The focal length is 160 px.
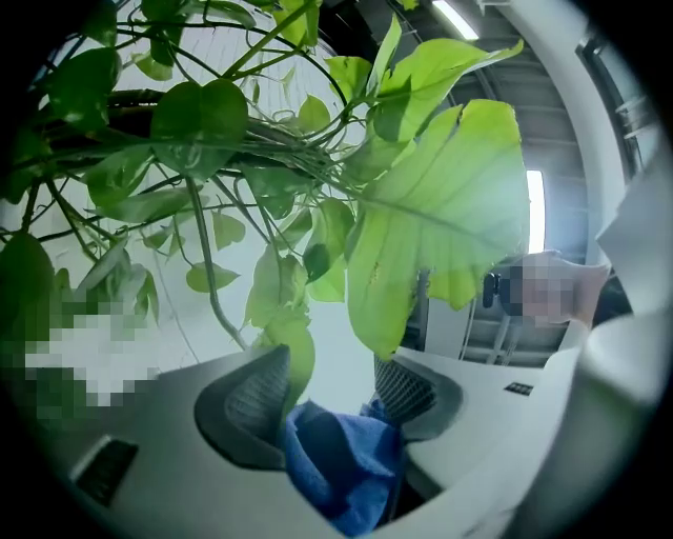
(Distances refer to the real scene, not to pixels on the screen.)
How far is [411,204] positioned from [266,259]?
0.235 meters

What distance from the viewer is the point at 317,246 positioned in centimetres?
29.0

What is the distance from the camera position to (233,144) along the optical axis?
130mm

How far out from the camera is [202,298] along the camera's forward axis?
1.306 feet

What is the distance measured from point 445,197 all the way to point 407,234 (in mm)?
38

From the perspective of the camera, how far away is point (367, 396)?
141.0 cm

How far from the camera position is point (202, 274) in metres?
0.221

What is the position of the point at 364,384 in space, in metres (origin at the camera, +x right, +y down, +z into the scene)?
(0.292, 1.147, 1.325)

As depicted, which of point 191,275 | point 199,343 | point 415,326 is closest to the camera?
point 191,275

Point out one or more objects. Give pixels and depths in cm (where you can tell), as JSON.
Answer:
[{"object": "cloth", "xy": [338, 463]}, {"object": "big leaf", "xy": [443, 221], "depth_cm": 9.6}]

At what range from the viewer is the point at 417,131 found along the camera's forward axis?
0.114 metres

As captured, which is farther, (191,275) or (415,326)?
(415,326)

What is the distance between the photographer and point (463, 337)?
67.18 inches

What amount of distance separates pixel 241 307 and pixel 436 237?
58.5cm

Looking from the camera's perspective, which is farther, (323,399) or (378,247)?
(323,399)

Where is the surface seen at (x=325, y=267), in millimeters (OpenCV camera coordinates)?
(-14, 2, 256)

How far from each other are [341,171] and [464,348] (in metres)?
2.730

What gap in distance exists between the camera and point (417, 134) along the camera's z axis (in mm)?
115
